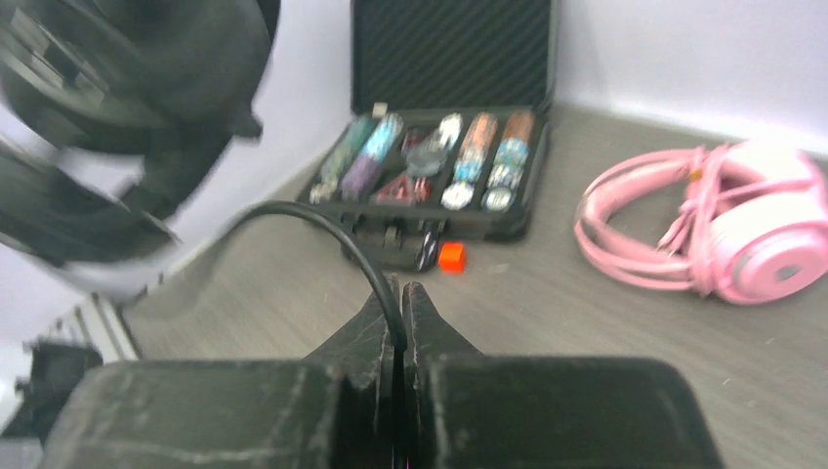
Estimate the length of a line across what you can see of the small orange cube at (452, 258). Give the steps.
Actual size ≈ 3.8 cm
Edges: (452, 242), (452, 274)
Size in the image = 274 - 242 = 32 px
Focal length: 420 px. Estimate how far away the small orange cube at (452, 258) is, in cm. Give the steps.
Depth = focal length · actual size / size in the image = 420 · 3.8 / 32 = 49.9 cm
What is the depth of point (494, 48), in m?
0.620
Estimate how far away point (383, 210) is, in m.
0.549
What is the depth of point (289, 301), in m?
0.559
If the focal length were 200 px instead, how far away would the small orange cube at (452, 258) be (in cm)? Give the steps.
Depth = focal length · actual size / size in the image = 200 · 3.8 / 32 = 23.8 cm
